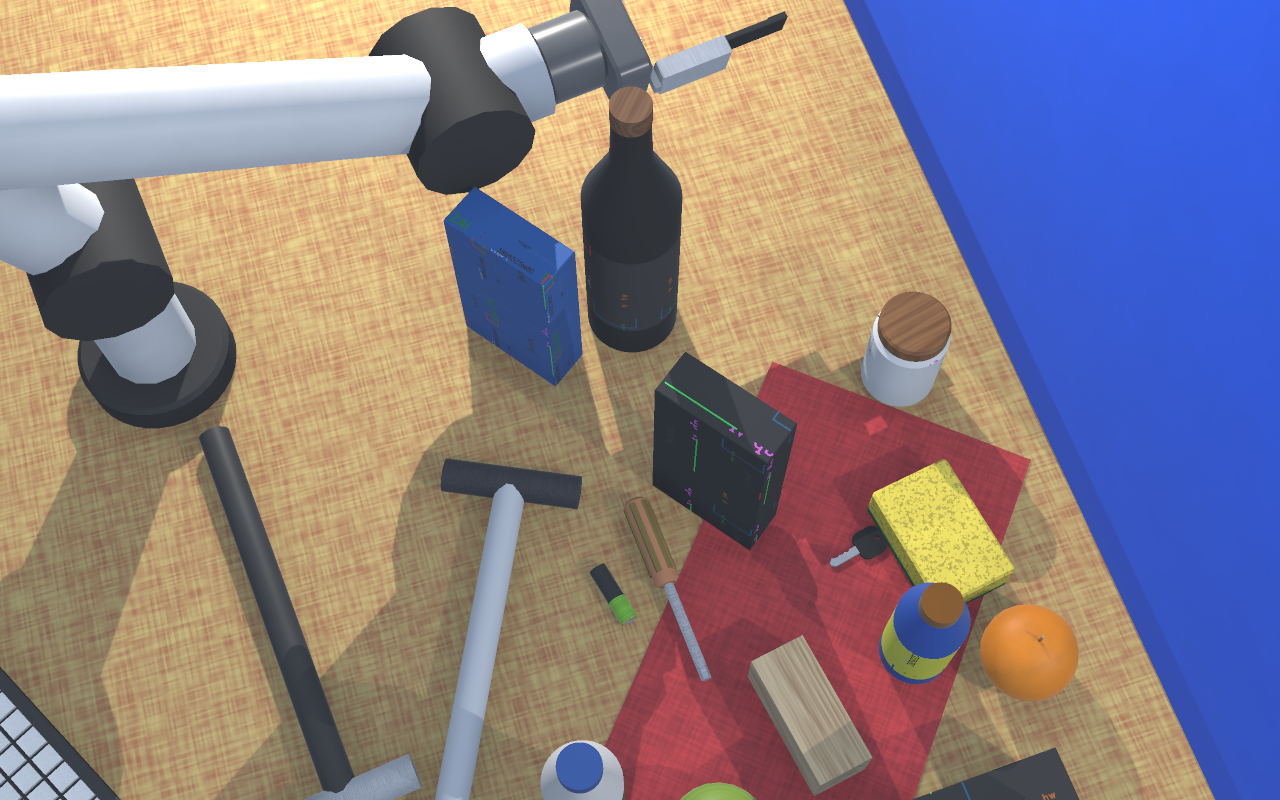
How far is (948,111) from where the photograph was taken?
1.746m

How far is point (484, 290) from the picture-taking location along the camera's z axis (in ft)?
3.961

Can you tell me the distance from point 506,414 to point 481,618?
0.184 meters

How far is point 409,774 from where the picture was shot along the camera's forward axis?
3.677 ft

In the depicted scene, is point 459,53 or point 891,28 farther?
point 891,28

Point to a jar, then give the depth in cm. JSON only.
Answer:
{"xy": [906, 349], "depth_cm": 118.3}

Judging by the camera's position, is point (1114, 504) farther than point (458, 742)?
Yes

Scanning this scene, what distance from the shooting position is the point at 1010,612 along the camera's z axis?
1.144 meters

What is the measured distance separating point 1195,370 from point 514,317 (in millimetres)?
609

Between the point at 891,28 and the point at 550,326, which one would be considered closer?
the point at 550,326

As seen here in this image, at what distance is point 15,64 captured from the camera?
1.415 metres

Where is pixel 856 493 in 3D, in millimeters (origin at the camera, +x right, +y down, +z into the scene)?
(175, 76, 1239)

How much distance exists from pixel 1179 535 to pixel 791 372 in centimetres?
46.4

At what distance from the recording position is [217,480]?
4.005 feet

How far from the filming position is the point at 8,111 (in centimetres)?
94.5

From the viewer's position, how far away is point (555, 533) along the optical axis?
122.6 cm

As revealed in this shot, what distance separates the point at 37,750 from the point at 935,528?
0.698m

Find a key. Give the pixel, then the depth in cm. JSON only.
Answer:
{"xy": [863, 546], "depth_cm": 121.6}

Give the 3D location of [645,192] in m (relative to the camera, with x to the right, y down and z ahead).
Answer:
(0.004, -0.149, 1.098)
